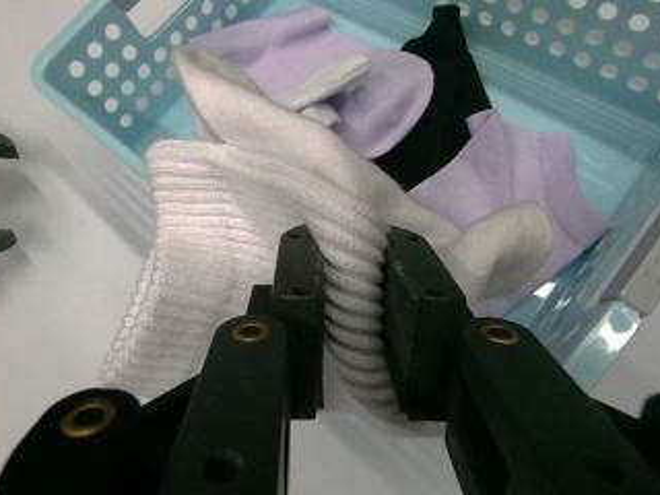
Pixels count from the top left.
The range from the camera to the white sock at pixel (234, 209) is 12.7 centimetres.
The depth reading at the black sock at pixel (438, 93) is 24.4 centimetres.
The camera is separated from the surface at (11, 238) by 26.7 centimetres.
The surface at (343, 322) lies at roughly 9.3 centimetres from the camera.
